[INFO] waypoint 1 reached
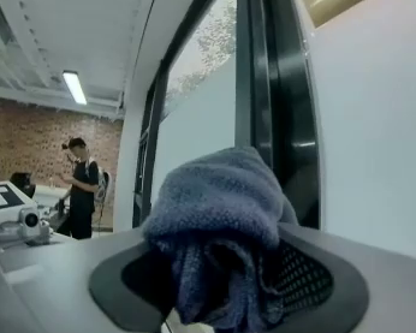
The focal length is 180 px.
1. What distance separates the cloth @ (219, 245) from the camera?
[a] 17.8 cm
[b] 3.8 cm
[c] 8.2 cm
[c] 8.2 cm
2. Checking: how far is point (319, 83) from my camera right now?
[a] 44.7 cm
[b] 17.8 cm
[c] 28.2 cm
[c] 28.2 cm
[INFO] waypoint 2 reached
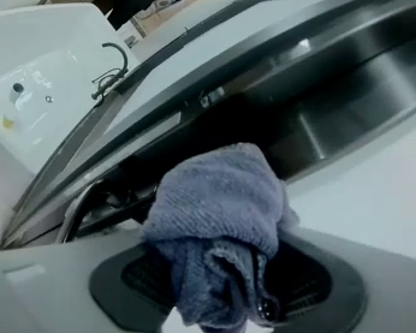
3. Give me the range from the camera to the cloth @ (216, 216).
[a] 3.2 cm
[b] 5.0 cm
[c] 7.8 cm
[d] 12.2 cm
[c] 7.8 cm
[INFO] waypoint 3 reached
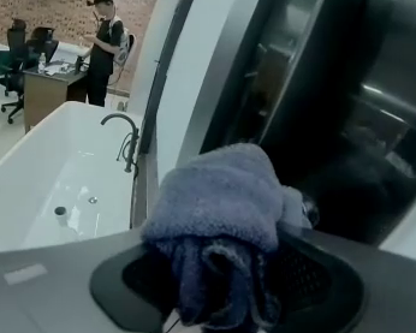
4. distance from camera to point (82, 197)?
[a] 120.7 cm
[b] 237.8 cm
[a] 120.7 cm
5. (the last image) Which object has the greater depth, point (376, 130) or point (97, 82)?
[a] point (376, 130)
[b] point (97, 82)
[b] point (97, 82)
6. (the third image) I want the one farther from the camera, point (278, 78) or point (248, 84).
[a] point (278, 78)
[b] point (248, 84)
[b] point (248, 84)
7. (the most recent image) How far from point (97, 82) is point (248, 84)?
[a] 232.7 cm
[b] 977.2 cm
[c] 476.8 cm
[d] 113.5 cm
[a] 232.7 cm
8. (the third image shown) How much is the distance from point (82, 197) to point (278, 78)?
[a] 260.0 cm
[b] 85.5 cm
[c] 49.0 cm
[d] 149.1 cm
[d] 149.1 cm
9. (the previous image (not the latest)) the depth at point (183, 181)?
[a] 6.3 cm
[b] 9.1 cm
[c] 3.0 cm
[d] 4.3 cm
[b] 9.1 cm
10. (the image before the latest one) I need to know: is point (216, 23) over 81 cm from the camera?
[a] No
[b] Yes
[b] Yes
